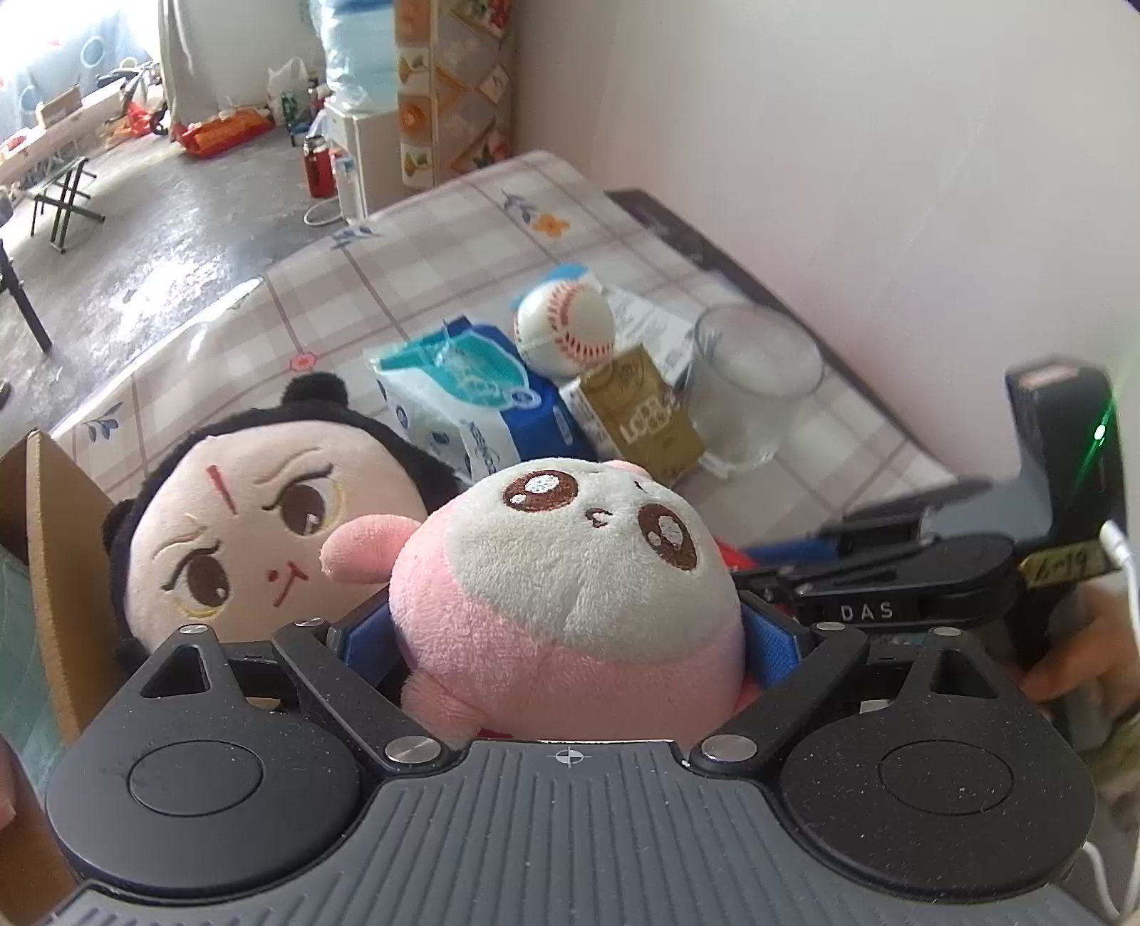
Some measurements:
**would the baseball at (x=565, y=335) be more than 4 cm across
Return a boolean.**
True

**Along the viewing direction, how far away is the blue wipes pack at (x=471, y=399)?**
About 26.2 cm

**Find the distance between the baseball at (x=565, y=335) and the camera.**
About 27.4 cm

